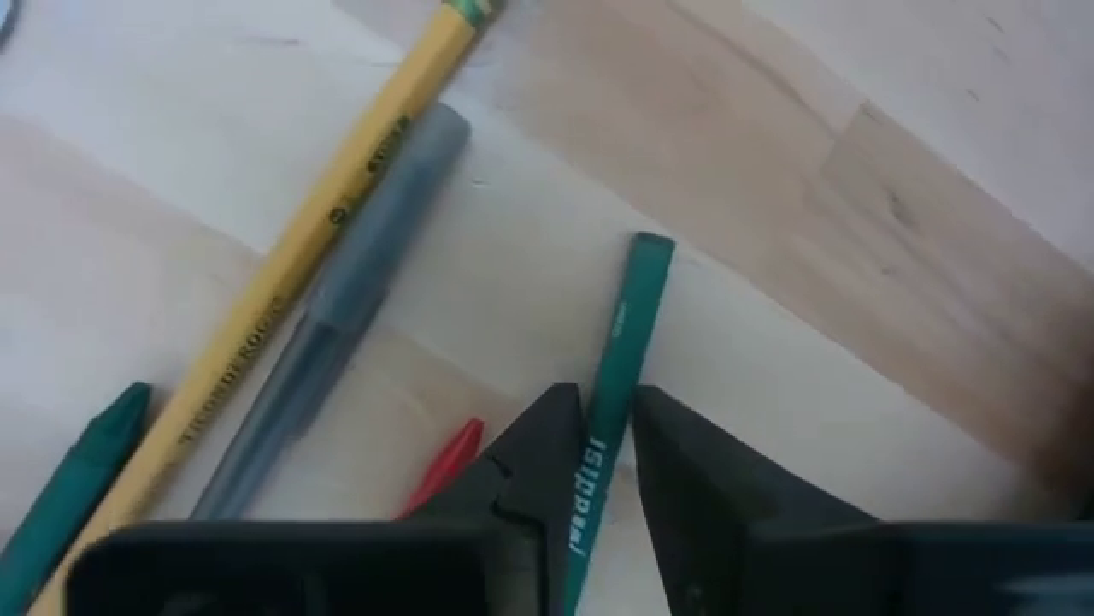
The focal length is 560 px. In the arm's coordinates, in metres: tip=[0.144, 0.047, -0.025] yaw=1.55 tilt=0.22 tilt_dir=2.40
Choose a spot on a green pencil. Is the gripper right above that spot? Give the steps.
Green pencil: at (619, 334)
Spot straight below the gripper: (603, 405)
Offset right in the image ≈ 0.002 m
Offset up in the image ≈ 0.015 m
Image right, in the arm's axes = (cos(yaw), sin(yaw)) = (cos(1.55), sin(1.55)) = (0.021, 1.000)
Image up, in the arm's axes = (-sin(yaw), cos(yaw)) = (-1.000, 0.021)
Move = offset right × image right + offset up × image up = 0.002 × (0.021, 1.000) + 0.015 × (-1.000, 0.021) = (-0.015, 0.002) m
Goal = tip + move = (0.144, 0.047) + (-0.015, 0.002) = (0.129, 0.049) m
Distance to move = √((-0.015)² + 0.002²) = 0.015 m
Lined up (within 0.02 m)? 0.015 < 0.02, so yes
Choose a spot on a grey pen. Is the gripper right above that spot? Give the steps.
Grey pen: at (325, 377)
Spot straight below the gripper: (603, 405)
Offset right in the image ≈ -0.050 m
Offset up in the image ≈ 0.009 m
Image right, in the arm's axes = (cos(yaw), sin(yaw)) = (cos(1.55), sin(1.55)) = (0.021, 1.000)
Image up, in the arm's axes = (-sin(yaw), cos(yaw)) = (-1.000, 0.021)
Move = offset right × image right + offset up × image up = -0.050 × (0.021, 1.000) + 0.009 × (-1.000, 0.021) = (-0.010, -0.050) m
Goal = tip + move = (0.144, 0.047) + (-0.010, -0.050) = (0.134, -0.003) m
Distance to move = √((-0.010)² + (-0.050)²) = 0.051 m
Lined up (within 0.02 m)? 0.051 ≥ 0.02, so no
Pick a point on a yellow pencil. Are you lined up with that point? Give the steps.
Yellow pencil: at (325, 223)
Spot straight below the gripper: (603, 405)
Offset right in the image ≈ -0.049 m
Offset up in the image ≈ 0.035 m
Image right, in the arm's axes = (cos(yaw), sin(yaw)) = (cos(1.55), sin(1.55)) = (0.021, 1.000)
Image up, in the arm's axes = (-sin(yaw), cos(yaw)) = (-1.000, 0.021)
Move = offset right × image right + offset up × image up = -0.049 × (0.021, 1.000) + 0.035 × (-1.000, 0.021) = (-0.036, -0.048) m
Goal = tip + move = (0.144, 0.047) + (-0.036, -0.048) = (0.108, -0.001) m
Distance to move = √((-0.036)² + (-0.048)²) = 0.060 m
Lined up (within 0.02 m)? 0.060 ≥ 0.02, so no
